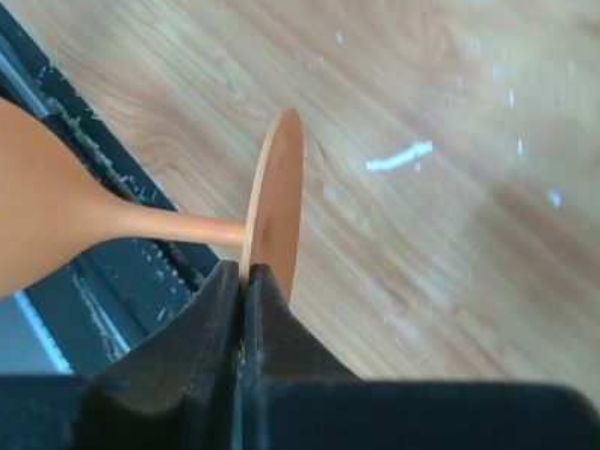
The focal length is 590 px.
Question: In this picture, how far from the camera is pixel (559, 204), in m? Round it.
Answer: 0.24 meters

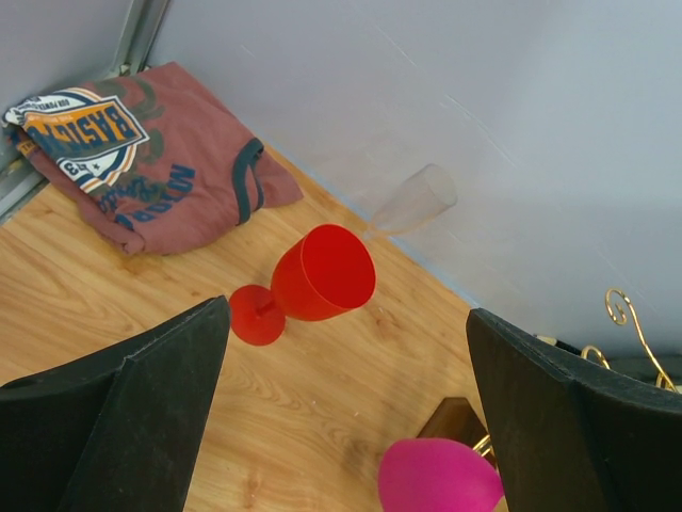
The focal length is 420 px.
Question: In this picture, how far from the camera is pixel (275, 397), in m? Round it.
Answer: 0.47 meters

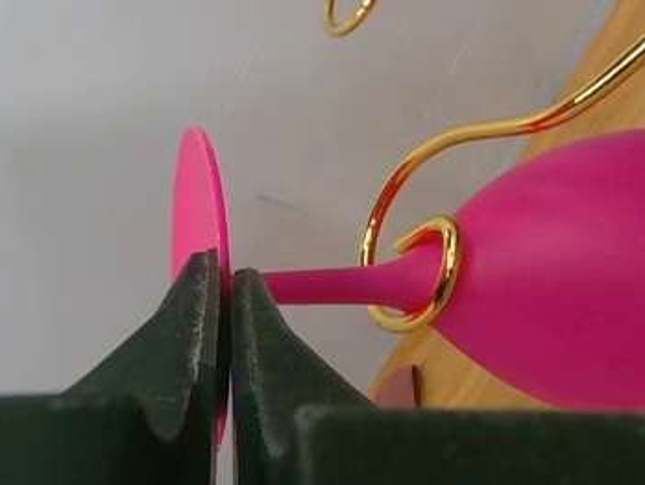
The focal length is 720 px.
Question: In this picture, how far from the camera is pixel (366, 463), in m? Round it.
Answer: 0.03 meters

